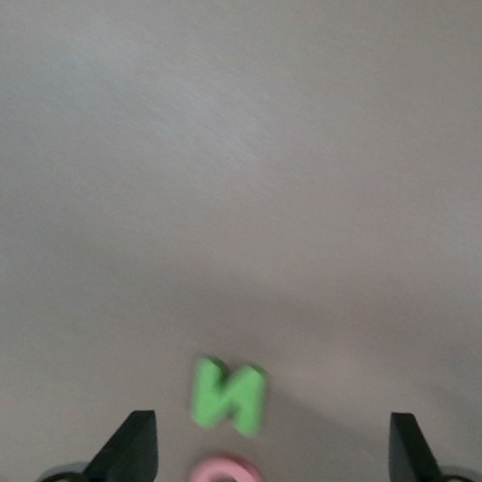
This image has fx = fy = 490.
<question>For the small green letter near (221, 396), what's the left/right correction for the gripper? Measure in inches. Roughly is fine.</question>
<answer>1 inch to the left</answer>
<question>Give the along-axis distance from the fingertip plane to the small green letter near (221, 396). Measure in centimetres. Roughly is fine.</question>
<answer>6 centimetres</answer>
